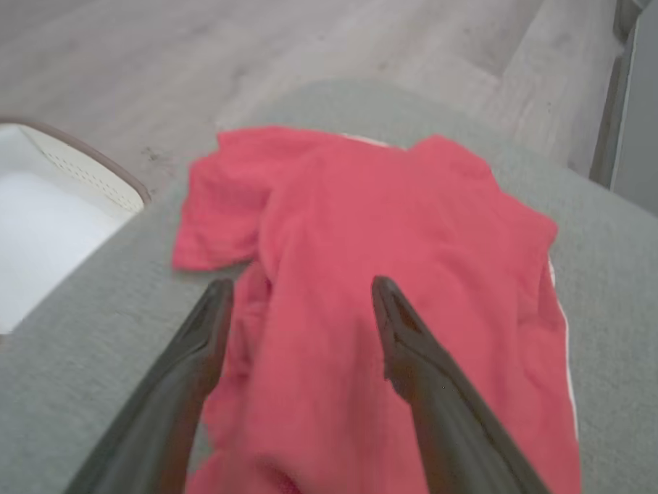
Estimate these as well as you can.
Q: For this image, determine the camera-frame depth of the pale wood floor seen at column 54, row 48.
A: 727 mm, roughly.
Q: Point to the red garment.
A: column 388, row 221
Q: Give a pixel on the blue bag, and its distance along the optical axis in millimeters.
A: I'd need a view that shows the blue bag, and this one doesn't.
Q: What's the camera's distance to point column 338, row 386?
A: 118 mm or so.
